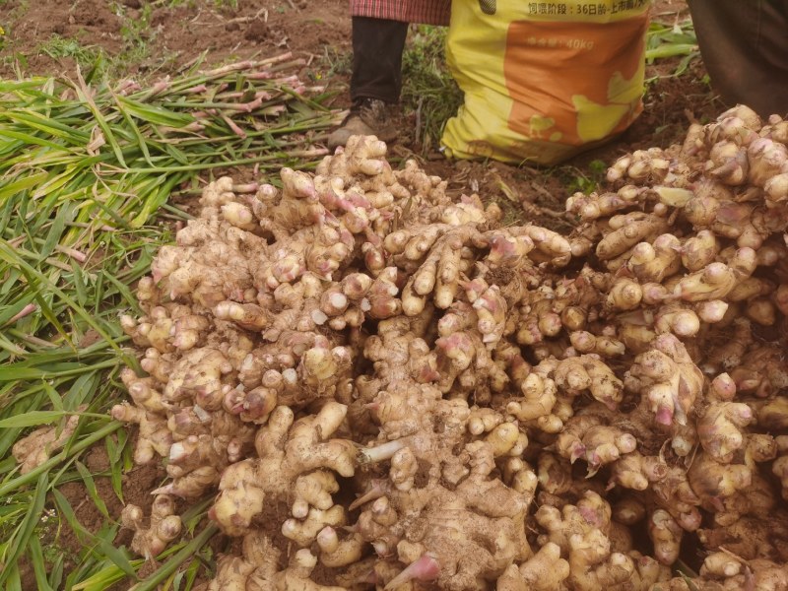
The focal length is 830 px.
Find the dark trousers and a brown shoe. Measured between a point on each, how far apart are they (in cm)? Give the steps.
Dark trousers: at (377, 58), depth ≈ 172.9 cm
Brown shoe: at (365, 123), depth ≈ 172.1 cm
Difference across the image ≈ 14.0 cm
Depth difference = 172.9 − 172.1 = 0.8 cm
Distance = √(difference across the image² + depth difference²) = √(14.0² + 0.8²) = 14.0 cm
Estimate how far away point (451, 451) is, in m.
1.04
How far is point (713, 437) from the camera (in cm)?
98.0
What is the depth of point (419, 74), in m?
1.91
